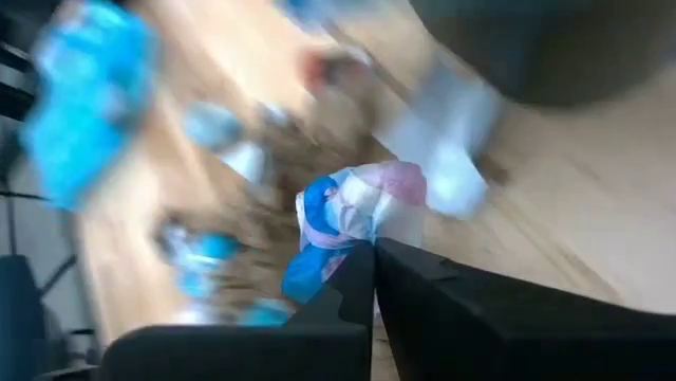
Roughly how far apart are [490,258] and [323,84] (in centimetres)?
15.3

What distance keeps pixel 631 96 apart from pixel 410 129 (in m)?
0.116

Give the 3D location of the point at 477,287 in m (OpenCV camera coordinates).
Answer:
(0.025, 0.017, 0.061)

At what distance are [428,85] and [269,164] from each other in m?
0.122

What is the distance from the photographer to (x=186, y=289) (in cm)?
25.5

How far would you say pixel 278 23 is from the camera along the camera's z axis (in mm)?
318

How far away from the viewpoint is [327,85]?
0.764 feet

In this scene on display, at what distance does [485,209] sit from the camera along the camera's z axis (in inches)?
7.71

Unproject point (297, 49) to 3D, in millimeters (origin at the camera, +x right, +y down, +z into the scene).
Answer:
(-37, -126, 298)

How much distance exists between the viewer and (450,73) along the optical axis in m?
0.225

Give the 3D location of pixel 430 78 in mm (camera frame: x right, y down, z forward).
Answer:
(62, -77, 231)

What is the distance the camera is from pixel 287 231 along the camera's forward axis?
22.6cm

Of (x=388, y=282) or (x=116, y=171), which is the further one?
(x=116, y=171)

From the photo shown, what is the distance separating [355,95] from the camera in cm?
22.2

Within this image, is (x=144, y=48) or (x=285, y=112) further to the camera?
(x=144, y=48)

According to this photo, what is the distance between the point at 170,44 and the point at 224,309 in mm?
327

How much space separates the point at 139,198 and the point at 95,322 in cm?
13.6

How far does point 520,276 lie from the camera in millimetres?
180

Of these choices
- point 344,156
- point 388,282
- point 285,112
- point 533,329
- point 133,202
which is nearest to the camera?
point 533,329

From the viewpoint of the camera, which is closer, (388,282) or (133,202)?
(388,282)

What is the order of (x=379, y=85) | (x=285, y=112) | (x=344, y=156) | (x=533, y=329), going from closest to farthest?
(x=533, y=329) → (x=344, y=156) → (x=379, y=85) → (x=285, y=112)

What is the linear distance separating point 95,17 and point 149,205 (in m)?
0.263

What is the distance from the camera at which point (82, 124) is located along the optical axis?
0.394m
